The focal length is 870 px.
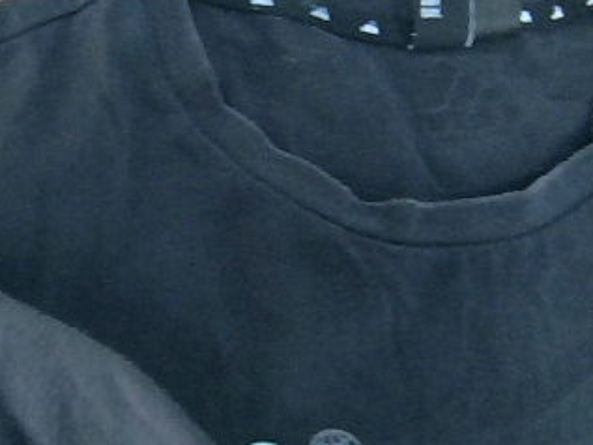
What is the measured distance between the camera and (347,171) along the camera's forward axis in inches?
11.48

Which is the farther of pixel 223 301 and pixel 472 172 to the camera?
pixel 472 172

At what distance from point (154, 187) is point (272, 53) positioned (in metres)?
0.065

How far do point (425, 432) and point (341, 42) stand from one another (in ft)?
0.434

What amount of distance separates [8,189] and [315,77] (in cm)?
10.9

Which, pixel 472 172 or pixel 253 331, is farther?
pixel 472 172

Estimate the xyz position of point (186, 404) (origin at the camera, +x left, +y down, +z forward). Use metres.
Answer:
(0.032, 0.053, 0.249)

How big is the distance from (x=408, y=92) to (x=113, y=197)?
0.368ft

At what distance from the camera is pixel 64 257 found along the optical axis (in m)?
0.250

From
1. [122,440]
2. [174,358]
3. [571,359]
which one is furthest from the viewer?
[571,359]

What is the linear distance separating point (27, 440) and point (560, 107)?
22.0 centimetres

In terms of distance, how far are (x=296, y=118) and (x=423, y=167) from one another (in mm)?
47

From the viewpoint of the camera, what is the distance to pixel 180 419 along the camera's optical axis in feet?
0.649

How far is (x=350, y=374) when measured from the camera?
267 mm

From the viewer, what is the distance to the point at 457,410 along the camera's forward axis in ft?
0.915

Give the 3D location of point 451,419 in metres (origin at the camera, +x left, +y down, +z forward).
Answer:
(-0.048, 0.062, 0.277)

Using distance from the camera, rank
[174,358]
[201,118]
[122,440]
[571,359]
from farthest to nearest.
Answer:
1. [571,359]
2. [201,118]
3. [174,358]
4. [122,440]

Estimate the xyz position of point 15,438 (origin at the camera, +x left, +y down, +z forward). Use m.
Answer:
(0.071, 0.055, 0.214)

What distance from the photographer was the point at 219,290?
262 millimetres

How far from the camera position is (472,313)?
0.291m

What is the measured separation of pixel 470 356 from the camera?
11.26 inches

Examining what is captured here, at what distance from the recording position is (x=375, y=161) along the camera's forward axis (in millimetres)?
296

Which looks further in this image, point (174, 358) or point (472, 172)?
point (472, 172)
